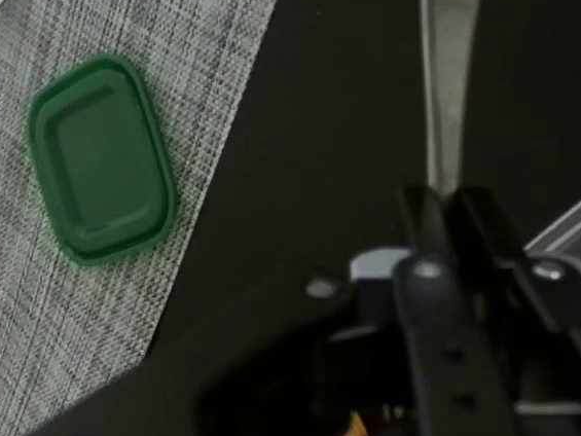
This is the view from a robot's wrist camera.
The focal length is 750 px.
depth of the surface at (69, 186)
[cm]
I'd estimate 38.0 cm.

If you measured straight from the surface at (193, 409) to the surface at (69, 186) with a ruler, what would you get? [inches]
Roughly 12.0 in.

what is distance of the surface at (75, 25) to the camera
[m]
It's 0.361 m away.

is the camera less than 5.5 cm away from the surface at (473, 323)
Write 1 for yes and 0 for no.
0

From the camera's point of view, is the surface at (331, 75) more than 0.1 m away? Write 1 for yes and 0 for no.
1

